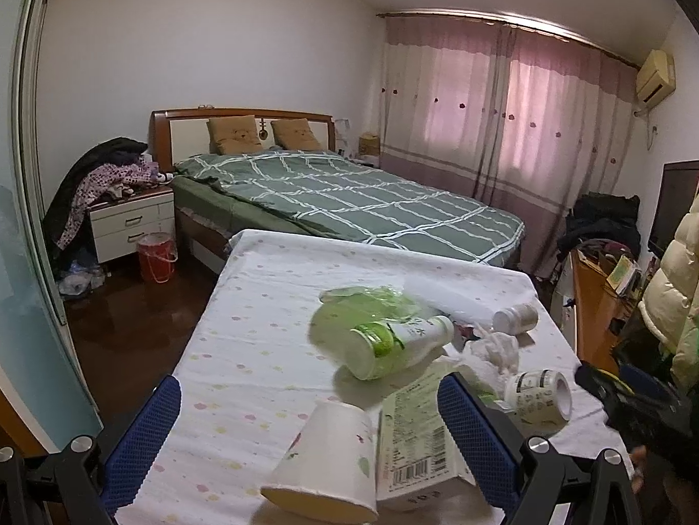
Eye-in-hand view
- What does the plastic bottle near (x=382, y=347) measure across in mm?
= 55
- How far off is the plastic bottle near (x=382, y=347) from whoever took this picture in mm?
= 312
